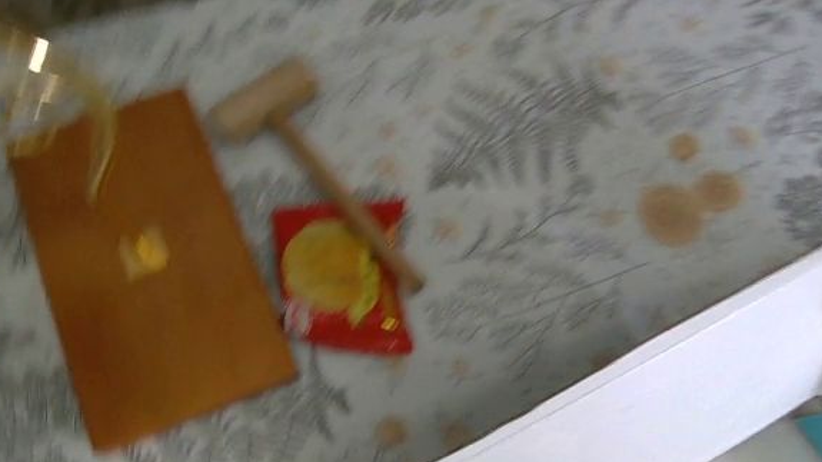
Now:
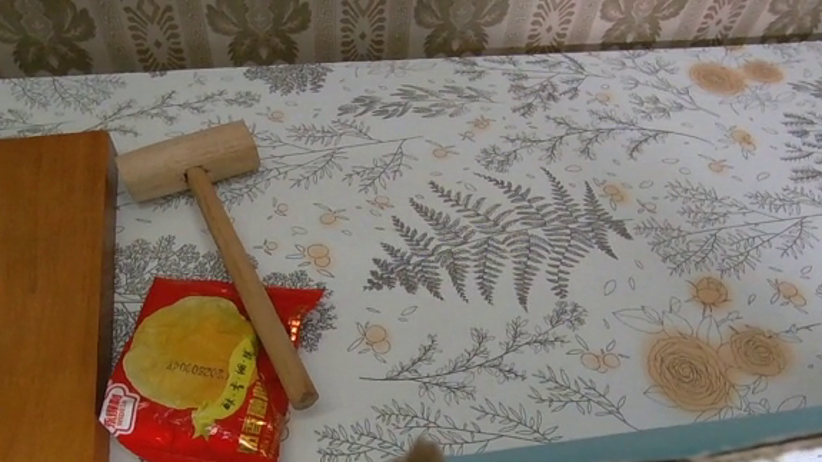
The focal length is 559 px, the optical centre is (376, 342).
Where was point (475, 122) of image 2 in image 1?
[480, 13]
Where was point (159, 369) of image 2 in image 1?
[313, 285]
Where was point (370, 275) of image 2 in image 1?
[430, 177]
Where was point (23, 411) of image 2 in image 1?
[229, 331]
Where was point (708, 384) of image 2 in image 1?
[684, 222]
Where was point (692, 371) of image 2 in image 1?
[672, 214]
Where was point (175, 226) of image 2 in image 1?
[265, 160]
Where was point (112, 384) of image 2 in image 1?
[286, 300]
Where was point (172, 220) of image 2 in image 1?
[261, 155]
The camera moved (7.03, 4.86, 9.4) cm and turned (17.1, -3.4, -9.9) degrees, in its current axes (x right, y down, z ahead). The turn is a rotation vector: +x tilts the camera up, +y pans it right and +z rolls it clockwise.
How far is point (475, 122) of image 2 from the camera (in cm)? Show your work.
In image 1: (480, 13)
Lens distortion: small
Corrected for the turn = (480, 13) rotated by (-17.1, 3.4, 9.9) degrees = (538, 228)
Parallax in y = 228 - 122 = 106 px
Pixels from centre = 228 - 342 = -114 px
Depth = (focal length * move down - pixels from centre * move ahead) / parallax = (559 * 4.86 - (-114) * 9.4) / 106 = (2716.74 - (-1071.6)) / 106 = 3788.34 / 106 = 35.7 cm
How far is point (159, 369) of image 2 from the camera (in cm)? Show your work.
In image 1: (313, 285)
Lens distortion: small
Corrected for the turn = (313, 285) rotated by (-17.1, 3.4, 9.9) degrees = (342, 445)
Parallax in x = 342 - 159 = 183 px
Pixels from centre = 342 - 376 = -34 px
Depth = (focal length * move right - pixels from centre * move ahead) / parallax = (559 * 7.03 - (-34) * 9.4) / 183 = (3929.77 - (-319.6)) / 183 = 4249.37 / 183 = 23.2 cm
